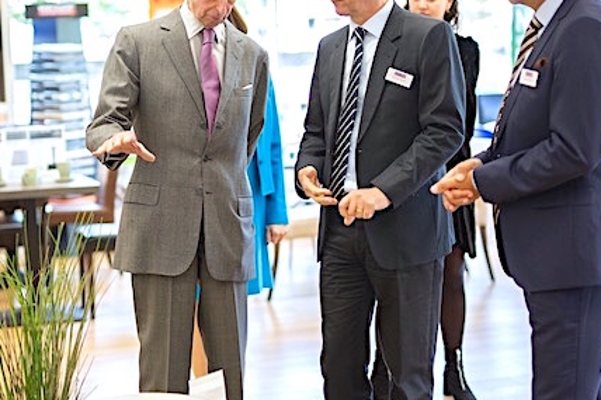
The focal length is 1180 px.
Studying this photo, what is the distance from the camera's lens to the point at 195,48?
3595 millimetres

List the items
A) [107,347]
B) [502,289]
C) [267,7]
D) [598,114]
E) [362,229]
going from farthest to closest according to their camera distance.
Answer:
1. [267,7]
2. [502,289]
3. [107,347]
4. [362,229]
5. [598,114]

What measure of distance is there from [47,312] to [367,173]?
3.77 feet

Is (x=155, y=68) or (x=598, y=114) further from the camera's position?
(x=155, y=68)

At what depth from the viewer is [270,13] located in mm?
11006

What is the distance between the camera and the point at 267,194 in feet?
14.3

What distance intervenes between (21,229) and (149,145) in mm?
3931

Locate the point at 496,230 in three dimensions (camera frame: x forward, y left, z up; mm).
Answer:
(3260, -538, -85)

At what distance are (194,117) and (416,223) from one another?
0.74 meters

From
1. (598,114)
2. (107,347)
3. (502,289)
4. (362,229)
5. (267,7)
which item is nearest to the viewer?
(598,114)

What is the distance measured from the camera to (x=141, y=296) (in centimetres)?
362

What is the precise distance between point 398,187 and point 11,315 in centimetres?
118

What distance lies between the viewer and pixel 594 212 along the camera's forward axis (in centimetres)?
300

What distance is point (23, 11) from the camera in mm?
10577

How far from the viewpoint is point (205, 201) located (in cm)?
356

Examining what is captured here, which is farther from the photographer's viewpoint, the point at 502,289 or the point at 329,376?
the point at 502,289

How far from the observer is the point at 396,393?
11.7 feet

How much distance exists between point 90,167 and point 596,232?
7.46 metres

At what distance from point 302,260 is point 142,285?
553 centimetres

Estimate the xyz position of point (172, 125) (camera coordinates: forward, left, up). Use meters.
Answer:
(3.53, 0.39, 0.22)

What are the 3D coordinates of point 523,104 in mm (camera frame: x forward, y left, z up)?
(3058, -574, 247)

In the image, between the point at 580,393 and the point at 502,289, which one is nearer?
the point at 580,393

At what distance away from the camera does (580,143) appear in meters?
2.88
